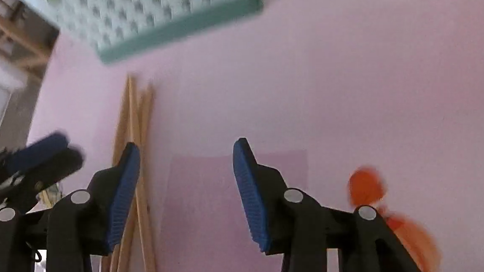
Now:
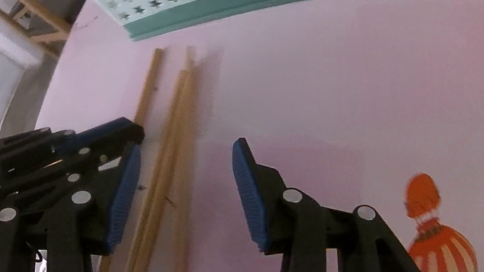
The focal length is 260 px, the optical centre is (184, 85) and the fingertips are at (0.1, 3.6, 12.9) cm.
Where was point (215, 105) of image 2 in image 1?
[176, 120]
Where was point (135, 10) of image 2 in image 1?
[103, 39]
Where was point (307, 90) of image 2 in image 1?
[253, 99]
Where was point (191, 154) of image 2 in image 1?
[158, 165]
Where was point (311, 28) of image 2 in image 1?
[257, 43]
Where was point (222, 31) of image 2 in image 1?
[179, 52]
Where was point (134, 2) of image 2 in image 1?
[101, 32]
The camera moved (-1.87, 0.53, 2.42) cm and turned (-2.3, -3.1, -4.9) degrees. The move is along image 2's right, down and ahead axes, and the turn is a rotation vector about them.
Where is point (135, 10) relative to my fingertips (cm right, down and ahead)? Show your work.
Same point in image 1: (103, 39)
Lens distortion: too large to triangulate
Depth by eye ≈ 22.2 cm
Right of the camera ≈ -4.3 cm
Down from the camera ≈ -6.6 cm
Offset = (right, down, depth) - fingertips = (-4.3, -6.6, 22.2) - (0.1, 3.6, 12.9) = (-4.4, -10.2, 9.3) cm
Would the fingertips close on that exact spot? no
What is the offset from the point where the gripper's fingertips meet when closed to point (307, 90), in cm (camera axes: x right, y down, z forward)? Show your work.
Same point in image 1: (253, 99)
Lens distortion: too large to triangulate
Depth by eye ≈ 14.2 cm
Right of the camera ≈ 7.3 cm
Down from the camera ≈ 0.3 cm
Offset = (right, down, depth) - fingertips = (7.3, 0.3, 14.2) - (0.1, 3.6, 12.9) = (7.2, -3.3, 1.3) cm
Would the fingertips close on that exact spot? no
